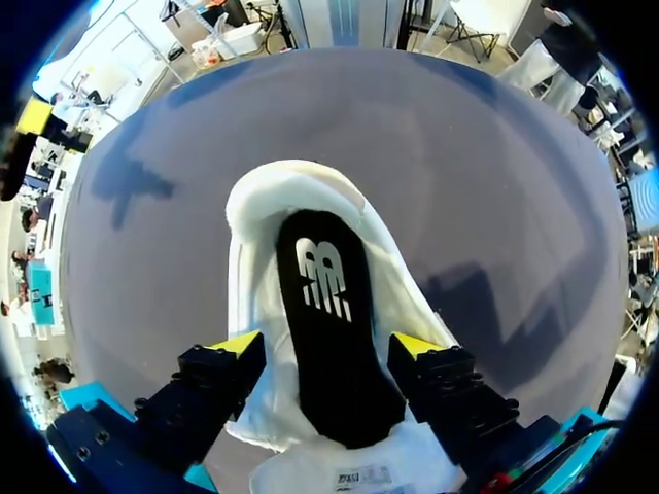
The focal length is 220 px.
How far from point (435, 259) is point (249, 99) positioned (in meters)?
0.286

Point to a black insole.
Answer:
(327, 310)

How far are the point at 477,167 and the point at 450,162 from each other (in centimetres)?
3.5

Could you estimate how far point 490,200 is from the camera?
17.5 centimetres

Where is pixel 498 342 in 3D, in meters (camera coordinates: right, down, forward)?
(0.176, 0.093, 0.158)

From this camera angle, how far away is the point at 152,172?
0.734 feet

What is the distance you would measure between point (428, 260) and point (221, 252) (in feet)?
0.635

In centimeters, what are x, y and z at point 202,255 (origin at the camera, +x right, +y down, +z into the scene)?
(-12.9, 0.4, 19.9)

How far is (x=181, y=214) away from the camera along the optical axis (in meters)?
0.208

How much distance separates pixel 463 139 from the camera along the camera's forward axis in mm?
185

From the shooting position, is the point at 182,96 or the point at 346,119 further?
the point at 182,96

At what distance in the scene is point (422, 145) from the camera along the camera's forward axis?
0.188 m

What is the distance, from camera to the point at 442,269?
0.572ft

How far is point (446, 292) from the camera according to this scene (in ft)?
0.562

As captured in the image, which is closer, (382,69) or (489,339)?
(489,339)

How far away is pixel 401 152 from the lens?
18.9cm

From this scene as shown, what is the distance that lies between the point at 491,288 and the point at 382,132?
0.627ft

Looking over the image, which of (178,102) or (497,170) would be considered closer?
(497,170)
